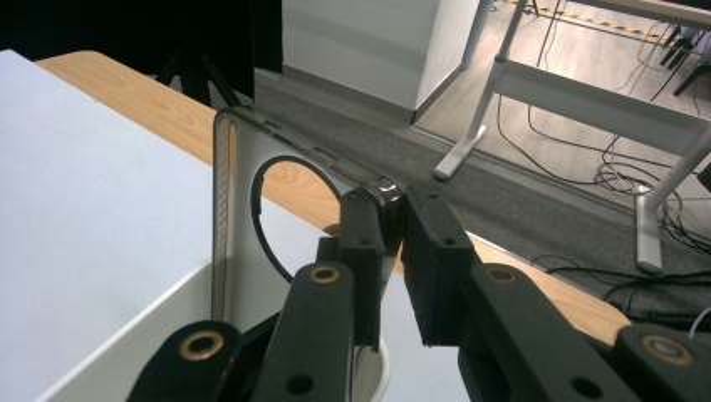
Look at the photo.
Question: Locate the case with one point. Answer in JSON.
Answer: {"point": [238, 193]}

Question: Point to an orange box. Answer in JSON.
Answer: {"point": null}

Question: Please compute the straight-line distance between the point at (205, 295) and the point at (545, 247). Use metres. Answer in JSON.
Answer: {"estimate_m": 1.3}

Question: So how far away from us is the point at (532, 238) in this picture, in metres? Answer in JSON.
Answer: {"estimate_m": 1.3}

